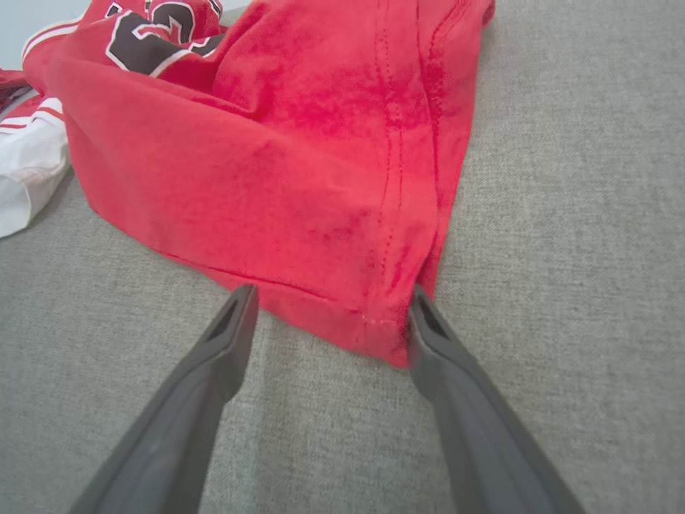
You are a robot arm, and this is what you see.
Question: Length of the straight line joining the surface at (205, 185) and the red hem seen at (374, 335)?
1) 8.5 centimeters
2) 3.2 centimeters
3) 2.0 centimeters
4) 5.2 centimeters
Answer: 1)

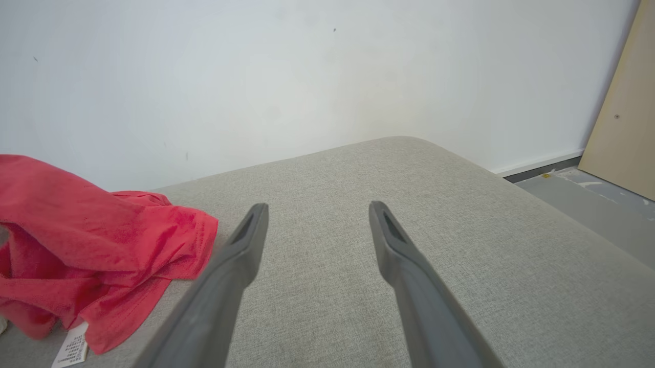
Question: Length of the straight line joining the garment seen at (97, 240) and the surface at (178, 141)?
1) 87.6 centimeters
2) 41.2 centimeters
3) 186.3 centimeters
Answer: 2)

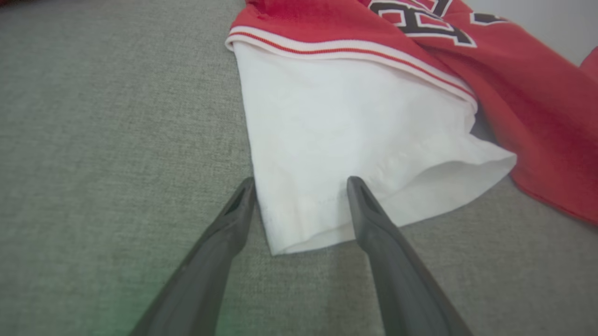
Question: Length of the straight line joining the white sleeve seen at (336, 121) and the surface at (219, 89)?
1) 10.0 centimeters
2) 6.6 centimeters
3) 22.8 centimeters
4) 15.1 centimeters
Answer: 2)

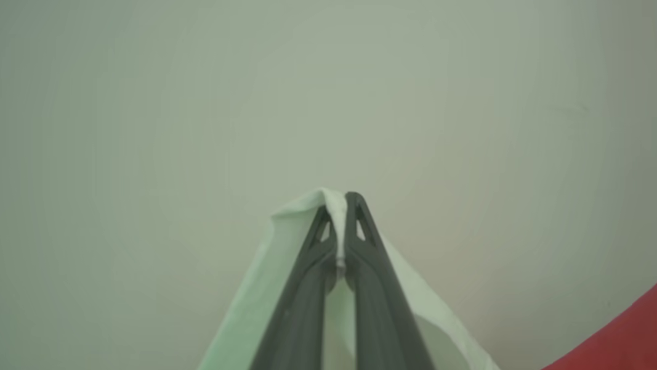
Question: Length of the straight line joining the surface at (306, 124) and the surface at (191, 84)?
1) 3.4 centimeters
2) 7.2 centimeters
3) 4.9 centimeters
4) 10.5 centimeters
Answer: 4)

